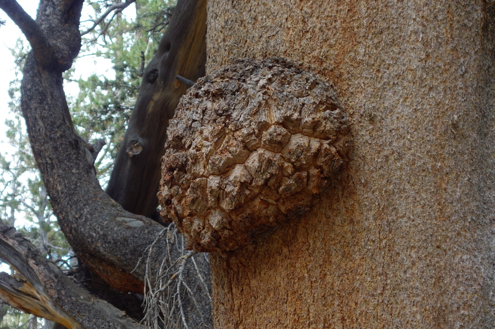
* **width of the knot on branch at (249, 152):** 39 cm
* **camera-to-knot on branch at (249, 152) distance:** 118 cm
